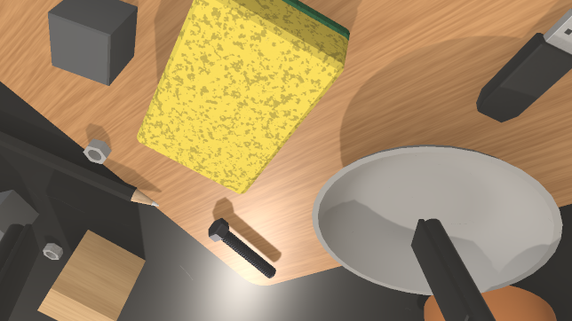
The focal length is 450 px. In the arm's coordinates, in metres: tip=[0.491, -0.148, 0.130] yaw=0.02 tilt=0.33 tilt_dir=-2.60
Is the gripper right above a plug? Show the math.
Plug: at (537, 66)
Going straight down, the gripper lands at: (277, 92)
Error right in the picture: about 0.090 m
Error up in the picture: about 0.016 m
Picture right, in the arm's axes = (cos(yaw), sin(yaw)) = (cos(0.02), sin(0.02)) = (1.000, 0.020)
Picture up, in the arm's axes = (-sin(yaw), cos(yaw)) = (-0.020, 1.000)
Move = error right * picture right + error up * picture up = 0.090 * (1.000, 0.020) + 0.016 * (-0.020, 1.000) = (0.090, 0.018) m
Goal = tip + move = (0.491, -0.148) + (0.090, 0.018) = (0.581, -0.130) m
Distance to move = sqrt(0.090^2 + 0.018^2) = 0.092 m
Lined up (within 0.02 m)? 0.092 >= 0.02, so no
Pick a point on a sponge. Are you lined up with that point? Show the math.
Sponge: at (241, 77)
Going straight down, the gripper lands at: (277, 92)
Error right in the picture: about -0.015 m
Error up in the picture: about 0.004 m
Picture right, in the arm's axes = (cos(yaw), sin(yaw)) = (cos(0.02), sin(0.02)) = (1.000, 0.020)
Picture up, in the arm's axes = (-sin(yaw), cos(yaw)) = (-0.020, 1.000)
Move = error right * picture right + error up * picture up = -0.015 * (1.000, 0.020) + 0.004 * (-0.020, 1.000) = (-0.015, 0.004) m
Goal = tip + move = (0.491, -0.148) + (-0.015, 0.004) = (0.476, -0.144) m
Distance to move = sqrt((-0.015)^2 + 0.004^2) = 0.016 m
Lined up (within 0.02 m)? 0.016 < 0.02, so yes
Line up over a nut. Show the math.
Nut: at (97, 151)
Going straight down, the gripper lands at: (277, 92)
Error right in the picture: about -0.105 m
Error up in the picture: about -0.080 m
Picture right, in the arm's axes = (cos(yaw), sin(yaw)) = (cos(0.02), sin(0.02)) = (1.000, 0.020)
Picture up, in the arm's axes = (-sin(yaw), cos(yaw)) = (-0.020, 1.000)
Move = error right * picture right + error up * picture up = -0.105 * (1.000, 0.020) + (-0.080) * (-0.020, 1.000) = (-0.103, -0.082) m
Goal = tip + move = (0.491, -0.148) + (-0.103, -0.082) = (0.388, -0.230) m
Distance to move = sqrt((-0.103)^2 + (-0.082)^2) = 0.132 m
Lined up already (within 0.02 m)? 0.132 >= 0.02, so no
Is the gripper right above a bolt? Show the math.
Bolt: at (240, 246)
Going straight down, the gripper lands at: (277, 92)
Error right in the picture: about -0.019 m
Error up in the picture: about -0.140 m
Picture right, in the arm's axes = (cos(yaw), sin(yaw)) = (cos(0.02), sin(0.02)) = (1.000, 0.020)
Picture up, in the arm's axes = (-sin(yaw), cos(yaw)) = (-0.020, 1.000)
Move = error right * picture right + error up * picture up = -0.019 * (1.000, 0.020) + (-0.140) * (-0.020, 1.000) = (-0.016, -0.140) m
Goal = tip + move = (0.491, -0.148) + (-0.016, -0.140) = (0.475, -0.288) m
Distance to move = sqrt((-0.016)^2 + (-0.140)^2) = 0.141 m
Lined up (within 0.02 m)? 0.141 >= 0.02, so no
